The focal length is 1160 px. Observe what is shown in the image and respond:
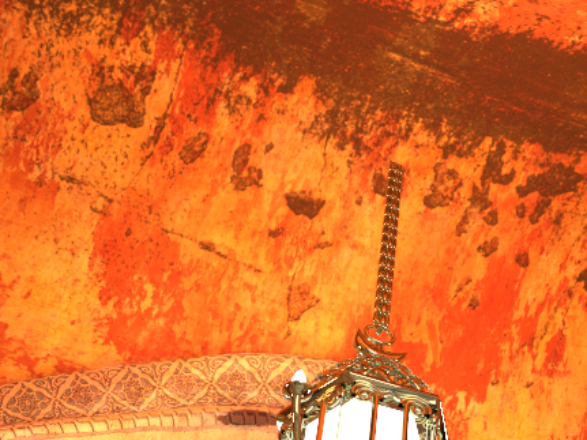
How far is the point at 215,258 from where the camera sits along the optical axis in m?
4.55

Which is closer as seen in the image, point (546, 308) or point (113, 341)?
point (113, 341)

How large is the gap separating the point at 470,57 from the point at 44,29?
61.2 inches

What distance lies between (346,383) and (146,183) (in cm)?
174

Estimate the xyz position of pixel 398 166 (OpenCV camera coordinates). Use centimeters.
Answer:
(39, -19, 434)

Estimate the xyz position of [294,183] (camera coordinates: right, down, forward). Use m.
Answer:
(0.01, -0.14, 4.58)

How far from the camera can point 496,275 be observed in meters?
4.65

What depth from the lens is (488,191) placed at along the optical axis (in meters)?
4.58

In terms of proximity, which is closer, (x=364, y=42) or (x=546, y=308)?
(x=364, y=42)

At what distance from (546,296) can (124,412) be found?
1741 mm

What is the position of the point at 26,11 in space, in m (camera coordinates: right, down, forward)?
(-0.96, -0.74, 4.41)

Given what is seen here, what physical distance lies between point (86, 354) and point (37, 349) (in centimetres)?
17

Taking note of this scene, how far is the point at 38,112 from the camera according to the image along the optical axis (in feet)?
14.8

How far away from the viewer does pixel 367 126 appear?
450cm

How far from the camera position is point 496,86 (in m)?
4.30

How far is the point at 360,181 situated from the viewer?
4.58 m

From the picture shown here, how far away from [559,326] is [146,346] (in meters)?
1.66

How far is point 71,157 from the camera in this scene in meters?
4.54

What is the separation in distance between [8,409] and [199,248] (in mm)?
939

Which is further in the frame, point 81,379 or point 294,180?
point 294,180

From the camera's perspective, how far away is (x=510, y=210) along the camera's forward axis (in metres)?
4.60
